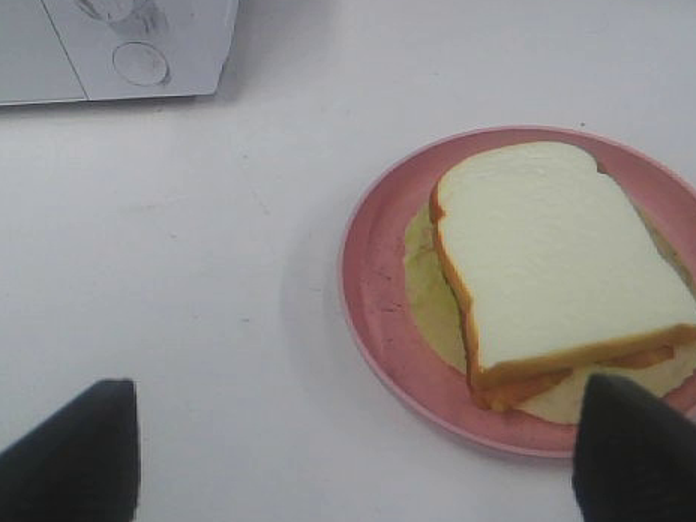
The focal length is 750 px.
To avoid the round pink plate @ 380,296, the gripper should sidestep left.
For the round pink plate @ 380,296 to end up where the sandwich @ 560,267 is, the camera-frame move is 8.7 centimeters to the right, 1.8 centimeters up and 4.9 centimeters back.
